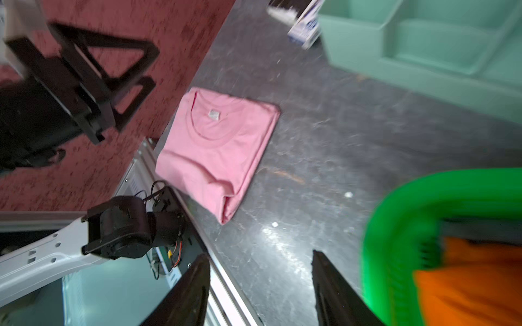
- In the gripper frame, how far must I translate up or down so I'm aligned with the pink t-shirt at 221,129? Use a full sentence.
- The TCP, moving up or down in gripper coordinates to center on the pink t-shirt at 221,129, needs to go 28 mm down.
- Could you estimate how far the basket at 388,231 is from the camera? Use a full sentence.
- In this image, the depth of the basket at 388,231 is roughly 145 mm.
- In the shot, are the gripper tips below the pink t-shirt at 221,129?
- Yes.
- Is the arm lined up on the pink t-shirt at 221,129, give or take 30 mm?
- No.
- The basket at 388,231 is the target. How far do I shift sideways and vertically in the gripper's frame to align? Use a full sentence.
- In the gripper's own frame, pointing the fingers straight at the basket at 388,231 calls for a shift of 103 mm to the right and 25 mm down.
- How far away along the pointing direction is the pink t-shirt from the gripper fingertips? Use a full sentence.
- The gripper's remaining advance to be level with the pink t-shirt is 300 mm.
